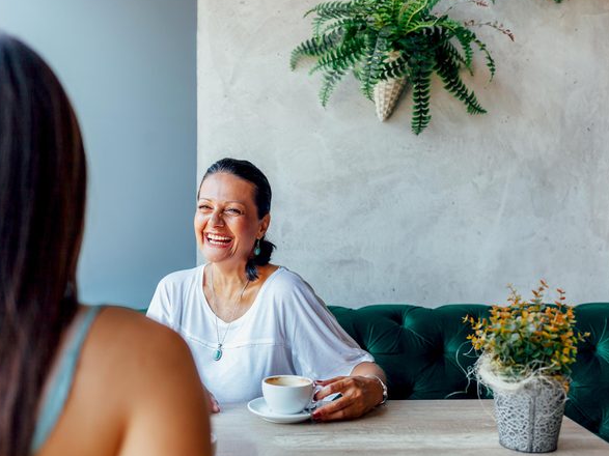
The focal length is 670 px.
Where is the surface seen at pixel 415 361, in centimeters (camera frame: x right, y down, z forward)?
(37, 45, 225)

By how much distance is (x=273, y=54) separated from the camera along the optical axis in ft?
8.52

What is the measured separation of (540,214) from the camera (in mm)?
2687

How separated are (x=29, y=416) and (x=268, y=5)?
89.3 inches

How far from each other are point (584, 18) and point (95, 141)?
6.54ft

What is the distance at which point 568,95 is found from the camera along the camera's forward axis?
2.68 metres

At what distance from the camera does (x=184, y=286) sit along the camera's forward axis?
200cm

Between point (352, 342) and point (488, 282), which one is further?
point (488, 282)

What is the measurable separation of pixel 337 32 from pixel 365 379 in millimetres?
1449

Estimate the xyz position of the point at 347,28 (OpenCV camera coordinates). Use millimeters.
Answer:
(155, -726, 2433)

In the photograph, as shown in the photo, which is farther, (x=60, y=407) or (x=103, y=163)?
(x=103, y=163)

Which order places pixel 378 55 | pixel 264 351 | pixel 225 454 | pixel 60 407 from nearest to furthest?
1. pixel 60 407
2. pixel 225 454
3. pixel 264 351
4. pixel 378 55

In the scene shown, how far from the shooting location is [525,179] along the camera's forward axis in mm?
2682

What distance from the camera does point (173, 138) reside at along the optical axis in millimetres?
2757

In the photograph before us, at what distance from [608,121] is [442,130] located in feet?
2.23

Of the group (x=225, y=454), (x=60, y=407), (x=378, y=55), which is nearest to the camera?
(x=60, y=407)

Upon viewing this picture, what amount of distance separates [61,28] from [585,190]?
2134 millimetres

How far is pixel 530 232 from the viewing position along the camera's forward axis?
2.69 meters

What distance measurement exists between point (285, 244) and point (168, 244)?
1.66 ft

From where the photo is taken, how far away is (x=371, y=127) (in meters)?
2.62

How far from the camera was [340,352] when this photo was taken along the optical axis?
1.87 metres

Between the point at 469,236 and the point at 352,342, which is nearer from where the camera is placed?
the point at 352,342

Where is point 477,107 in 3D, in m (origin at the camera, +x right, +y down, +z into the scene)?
(0.67, -0.47, 2.60)
